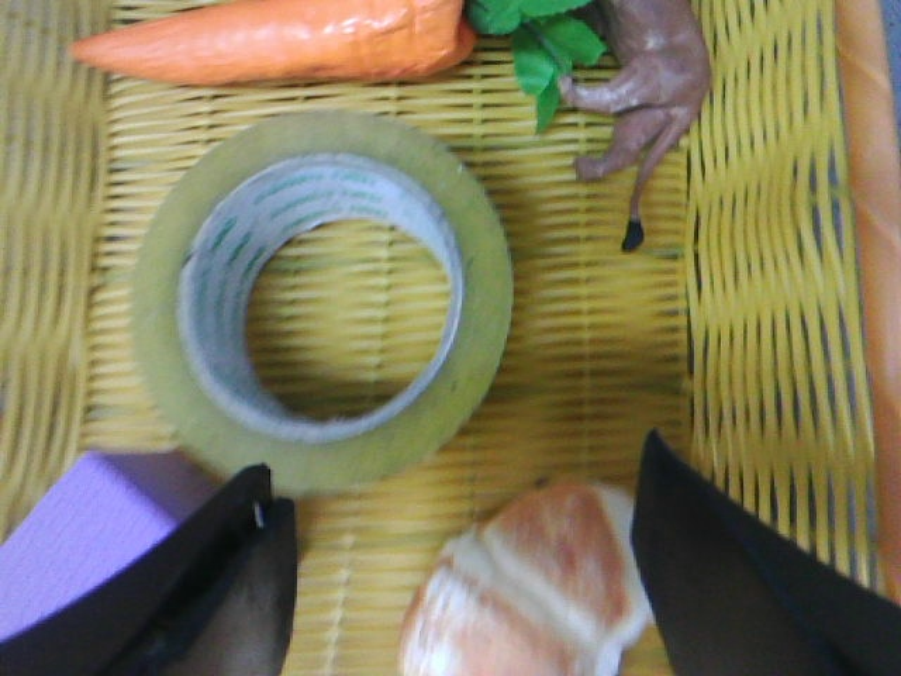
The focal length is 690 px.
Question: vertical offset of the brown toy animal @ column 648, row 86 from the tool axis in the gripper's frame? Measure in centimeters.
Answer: 6.2 up

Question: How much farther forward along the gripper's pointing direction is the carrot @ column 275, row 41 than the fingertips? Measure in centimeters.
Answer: 15.8

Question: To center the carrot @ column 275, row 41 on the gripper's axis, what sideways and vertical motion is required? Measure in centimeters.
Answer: 6.2 left, 7.7 up

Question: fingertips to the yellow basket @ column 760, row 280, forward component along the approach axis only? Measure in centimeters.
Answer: 11.2

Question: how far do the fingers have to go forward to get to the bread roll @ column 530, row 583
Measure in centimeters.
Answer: 5.1

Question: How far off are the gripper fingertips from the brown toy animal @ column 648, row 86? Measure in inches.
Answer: 7.0

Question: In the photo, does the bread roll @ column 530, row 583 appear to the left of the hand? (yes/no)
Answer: No.

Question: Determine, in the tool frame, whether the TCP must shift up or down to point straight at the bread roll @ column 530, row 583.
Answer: down

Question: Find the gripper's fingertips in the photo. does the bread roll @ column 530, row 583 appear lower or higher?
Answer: Lower.

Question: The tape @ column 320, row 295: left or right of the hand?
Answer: left

